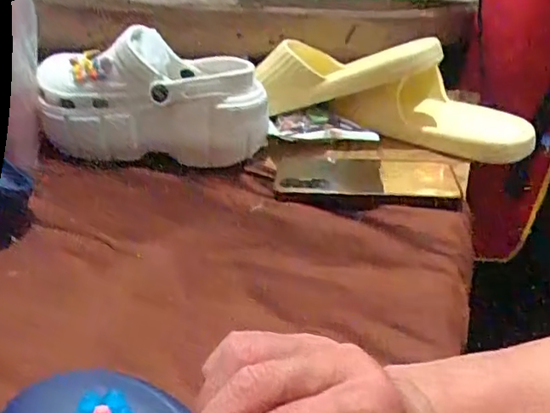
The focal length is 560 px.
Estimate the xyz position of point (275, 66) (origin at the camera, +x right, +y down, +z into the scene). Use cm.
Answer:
(0.0, -14.6, 59.0)

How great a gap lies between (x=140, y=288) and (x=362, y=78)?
31.0cm

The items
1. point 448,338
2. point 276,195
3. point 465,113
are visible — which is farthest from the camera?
point 465,113

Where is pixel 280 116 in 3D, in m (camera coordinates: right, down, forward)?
(0.005, -0.095, 0.598)

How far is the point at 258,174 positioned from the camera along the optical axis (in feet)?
1.77

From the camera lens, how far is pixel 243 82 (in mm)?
531

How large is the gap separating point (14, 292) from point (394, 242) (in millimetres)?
287

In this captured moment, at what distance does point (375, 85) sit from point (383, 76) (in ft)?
0.04

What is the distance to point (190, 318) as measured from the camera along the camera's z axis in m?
0.39

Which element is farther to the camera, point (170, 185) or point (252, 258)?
point (170, 185)

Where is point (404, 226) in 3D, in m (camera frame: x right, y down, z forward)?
(0.105, 0.016, 0.457)

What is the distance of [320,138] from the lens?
575 mm

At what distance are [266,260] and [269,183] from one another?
11.3 cm

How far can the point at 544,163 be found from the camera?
2.472 ft

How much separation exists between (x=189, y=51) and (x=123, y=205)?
25.2 centimetres

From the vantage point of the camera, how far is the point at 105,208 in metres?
0.50

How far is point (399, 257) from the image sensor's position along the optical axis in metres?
0.43

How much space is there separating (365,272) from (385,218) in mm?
71

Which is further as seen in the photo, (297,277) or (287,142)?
(287,142)

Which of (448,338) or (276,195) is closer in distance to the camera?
(448,338)

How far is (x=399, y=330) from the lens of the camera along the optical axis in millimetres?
369

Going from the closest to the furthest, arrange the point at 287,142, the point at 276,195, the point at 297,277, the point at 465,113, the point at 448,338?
the point at 448,338
the point at 297,277
the point at 276,195
the point at 287,142
the point at 465,113

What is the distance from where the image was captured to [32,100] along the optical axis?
572mm
